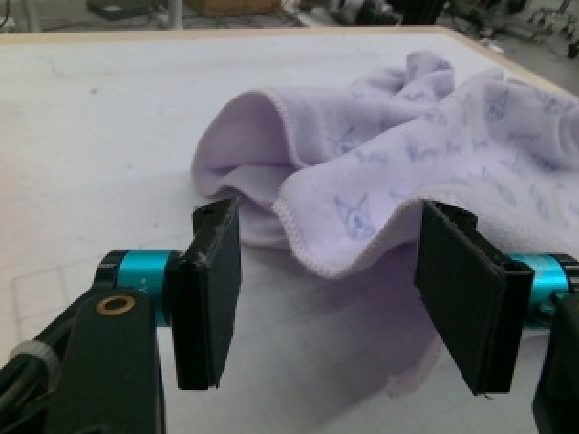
How far is the point at (132, 180) beyond the point at (352, 306) as seen from the camera, in centimetres? Roughly is fine. Digits only.
Answer:
4
Looking at this photo, what's the depth of the point at (52, 195), in centimetres? Roughly is fine. Digits only.
Answer:
24
From where the camera is, is the point at (339, 400) the more distant one compared to the point at (482, 364)? (yes/no)
Answer:
yes
